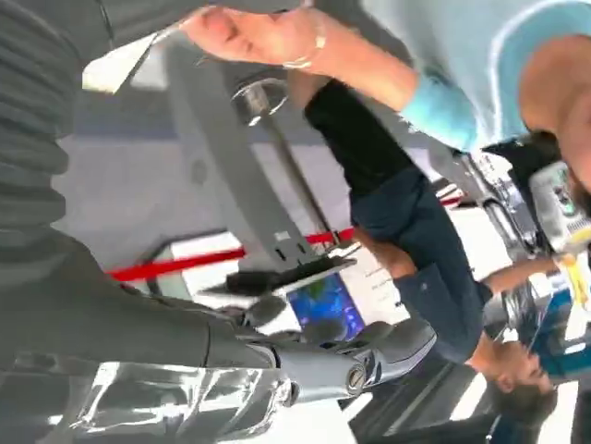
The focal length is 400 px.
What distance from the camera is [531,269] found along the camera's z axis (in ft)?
5.40

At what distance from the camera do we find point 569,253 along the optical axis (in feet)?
5.24

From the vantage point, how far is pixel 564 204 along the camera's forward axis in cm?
154.4

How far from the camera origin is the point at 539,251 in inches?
67.28

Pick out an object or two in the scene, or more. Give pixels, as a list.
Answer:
- pale card (119,65)

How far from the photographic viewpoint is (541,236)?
168.0cm
